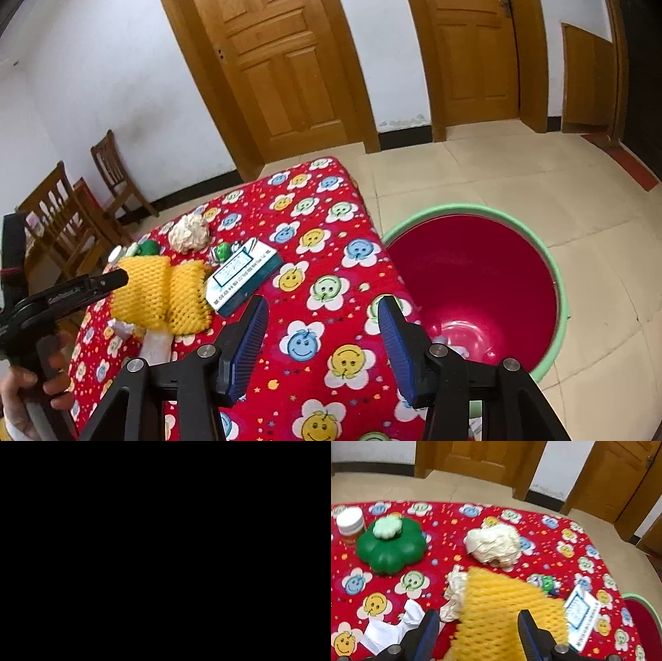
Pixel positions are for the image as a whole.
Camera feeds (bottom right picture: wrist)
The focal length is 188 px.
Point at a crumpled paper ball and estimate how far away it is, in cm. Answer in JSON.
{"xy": [494, 544], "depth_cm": 21.7}
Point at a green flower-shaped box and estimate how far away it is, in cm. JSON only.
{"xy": [392, 547], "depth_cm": 20.4}
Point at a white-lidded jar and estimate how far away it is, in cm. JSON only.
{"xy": [350, 524], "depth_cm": 19.3}
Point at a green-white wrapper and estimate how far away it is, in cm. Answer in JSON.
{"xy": [545, 582], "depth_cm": 22.9}
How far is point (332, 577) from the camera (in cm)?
18.1
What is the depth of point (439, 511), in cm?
29.8
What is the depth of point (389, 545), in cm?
20.4
